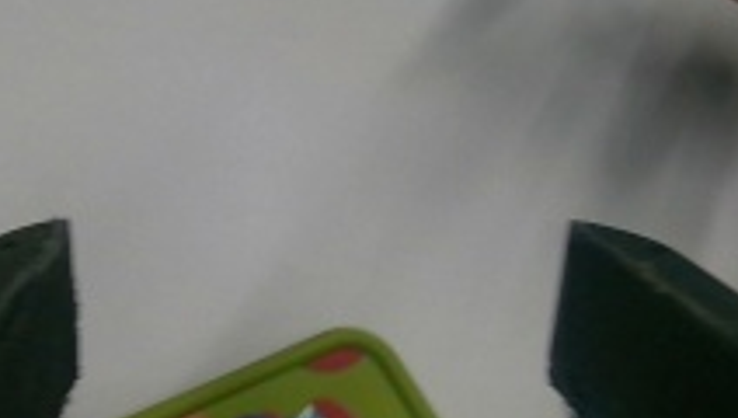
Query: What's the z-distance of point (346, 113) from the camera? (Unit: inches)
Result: The camera is 11.0 in from point (346, 113).
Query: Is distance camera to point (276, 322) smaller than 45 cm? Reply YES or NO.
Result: YES
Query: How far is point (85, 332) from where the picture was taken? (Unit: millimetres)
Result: Point (85, 332) sits about 200 mm away.
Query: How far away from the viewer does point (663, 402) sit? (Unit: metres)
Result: It's 0.086 m away.
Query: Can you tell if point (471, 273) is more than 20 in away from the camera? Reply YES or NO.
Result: NO
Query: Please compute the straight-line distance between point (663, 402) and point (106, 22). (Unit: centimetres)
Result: They're about 24.4 cm apart.
